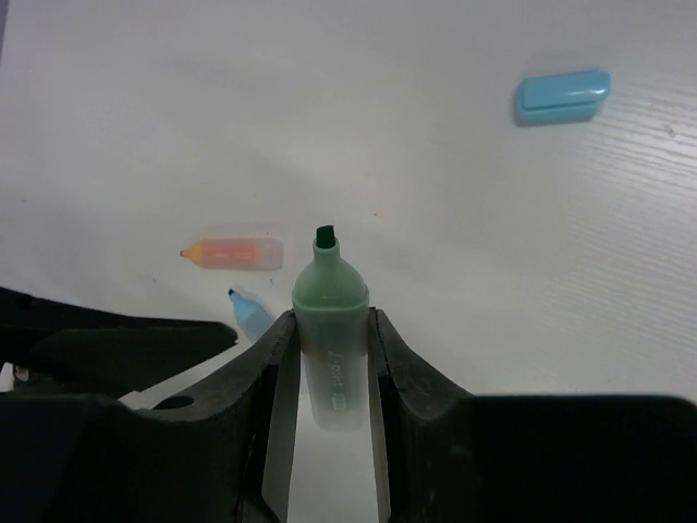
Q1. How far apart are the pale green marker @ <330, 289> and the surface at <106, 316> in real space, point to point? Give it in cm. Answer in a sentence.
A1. The distance is about 10.5 centimetres.

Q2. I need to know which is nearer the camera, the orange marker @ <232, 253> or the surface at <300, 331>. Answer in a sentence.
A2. The surface at <300, 331> sits closer.

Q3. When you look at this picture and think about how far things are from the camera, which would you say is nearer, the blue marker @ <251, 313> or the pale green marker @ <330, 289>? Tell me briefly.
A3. Going with the pale green marker.

